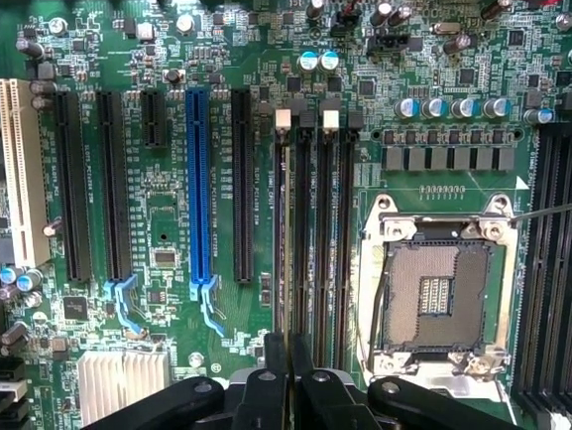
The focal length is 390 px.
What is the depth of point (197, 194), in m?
0.184
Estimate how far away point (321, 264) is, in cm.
19.3
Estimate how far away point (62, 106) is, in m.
0.174
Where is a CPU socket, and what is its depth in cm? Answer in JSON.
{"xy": [433, 296], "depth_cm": 19.5}
